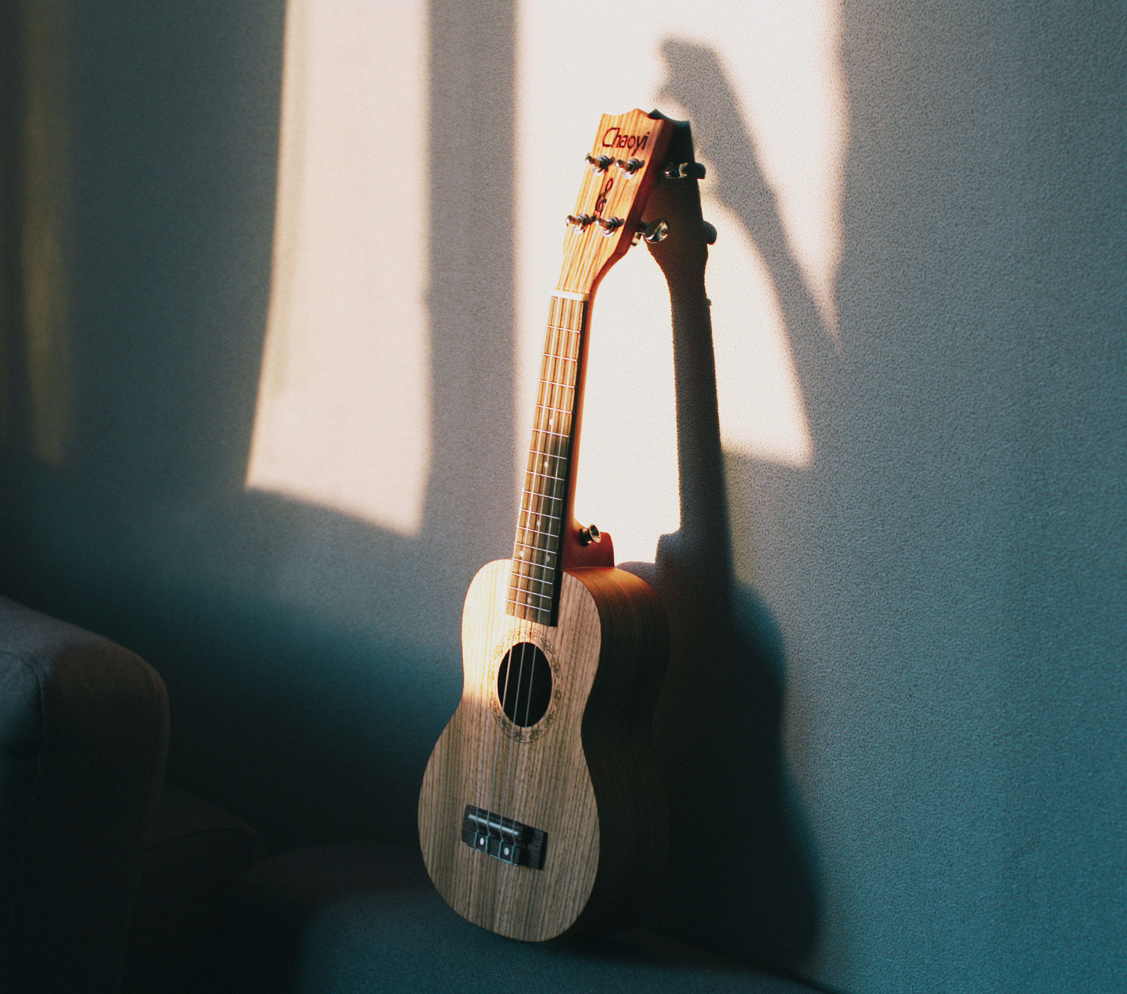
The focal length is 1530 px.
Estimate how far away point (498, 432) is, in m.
1.176
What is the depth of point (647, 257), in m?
1.090
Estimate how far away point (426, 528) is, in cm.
122.5
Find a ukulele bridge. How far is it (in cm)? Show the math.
Location: (504, 837)
Edges: (462, 821), (543, 855)
Size in pixels = sqrt((543 - 462)**2 + (855 - 821)**2) = 88 px
Actual size ~ 5.9 cm
Distance from the camera = focal length * actual size / size in pixels = 1530 * 5.9 / 88 = 102.6 cm
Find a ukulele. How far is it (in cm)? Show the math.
Location: (560, 640)
Edges: (532, 939), (611, 116)
Size in pixels = sqrt((611 - 532)**2 + (939 - 116)**2) = 827 px
Actual size ~ 55.2 cm
Distance from the camera = focal length * actual size / size in pixels = 1530 * 55.2 / 827 = 102.1 cm
